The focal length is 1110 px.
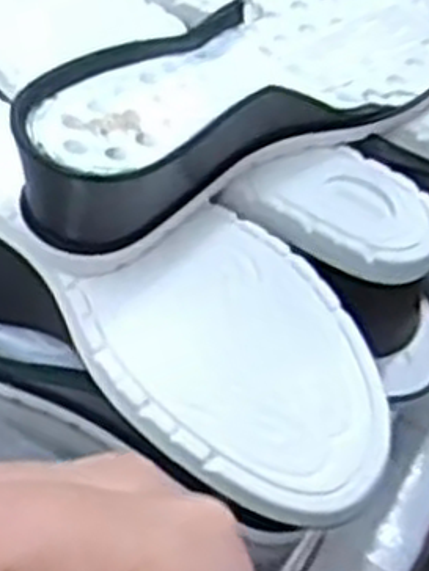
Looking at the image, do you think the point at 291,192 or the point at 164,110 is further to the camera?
the point at 291,192

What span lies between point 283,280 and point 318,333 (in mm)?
24

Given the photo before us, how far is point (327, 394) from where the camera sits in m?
0.393

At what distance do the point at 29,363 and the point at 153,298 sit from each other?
0.239 feet

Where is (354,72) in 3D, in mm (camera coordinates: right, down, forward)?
(60, -91, 480)

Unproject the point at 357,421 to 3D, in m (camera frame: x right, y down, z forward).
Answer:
(0.047, 0.045, 0.388)

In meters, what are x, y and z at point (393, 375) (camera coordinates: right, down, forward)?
(0.073, 0.037, 0.479)

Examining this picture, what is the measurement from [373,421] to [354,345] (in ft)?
0.096

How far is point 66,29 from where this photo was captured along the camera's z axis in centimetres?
49.1

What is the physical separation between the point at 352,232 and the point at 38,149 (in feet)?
0.444

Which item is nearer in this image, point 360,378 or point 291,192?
point 360,378

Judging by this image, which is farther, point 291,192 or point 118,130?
point 291,192

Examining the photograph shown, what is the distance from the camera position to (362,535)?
0.893m

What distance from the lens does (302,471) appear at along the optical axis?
0.375 meters

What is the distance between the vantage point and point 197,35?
473mm

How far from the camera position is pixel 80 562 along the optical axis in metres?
0.175

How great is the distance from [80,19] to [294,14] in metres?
0.097

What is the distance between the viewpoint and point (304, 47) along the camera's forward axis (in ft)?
1.596

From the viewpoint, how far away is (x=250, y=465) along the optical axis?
37.2 centimetres

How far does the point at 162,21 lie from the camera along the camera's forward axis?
1.645 ft

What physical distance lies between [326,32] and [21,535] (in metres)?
0.363
